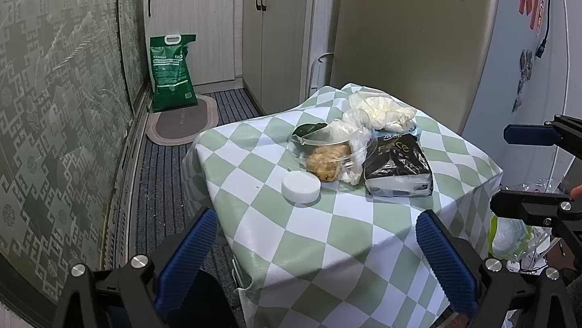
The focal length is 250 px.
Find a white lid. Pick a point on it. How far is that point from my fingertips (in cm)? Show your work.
Where the fingertips would meet: pixel (314, 204), depth ~ 13.1 cm
White lid: pixel (300, 186), depth ~ 18.8 cm
Forward = object depth - fingertip depth = 18.8 - 13.1 = 5.7 cm
Right of the fingertips ~ -1.1 cm
Down from the fingertips ~ 0.1 cm
Total distance = sqrt(forward**2 + right**2 + down**2) = sqrt(5.7**2 + (-1.1)**2 + 0.1**2) = 5.8 cm
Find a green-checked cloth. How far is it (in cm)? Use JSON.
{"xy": [345, 289], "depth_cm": 13.9}
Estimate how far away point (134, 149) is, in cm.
79.3
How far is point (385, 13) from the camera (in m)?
0.44
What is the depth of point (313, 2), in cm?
59.2
